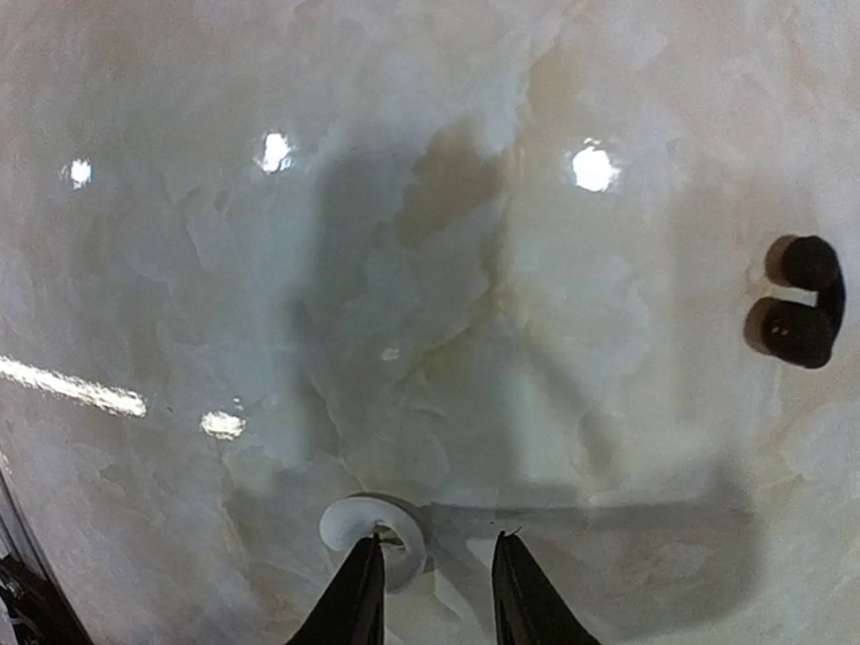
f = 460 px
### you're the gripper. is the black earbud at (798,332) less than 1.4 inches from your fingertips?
no

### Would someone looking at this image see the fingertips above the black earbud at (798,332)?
no

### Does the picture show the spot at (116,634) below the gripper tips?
yes

